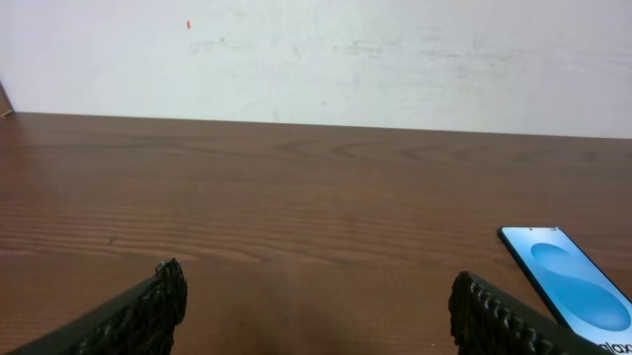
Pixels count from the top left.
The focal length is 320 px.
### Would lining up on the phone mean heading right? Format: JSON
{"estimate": true}

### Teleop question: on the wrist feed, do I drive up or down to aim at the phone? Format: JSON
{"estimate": "down"}

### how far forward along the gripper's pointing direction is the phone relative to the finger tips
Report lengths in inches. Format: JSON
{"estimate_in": 5.3}

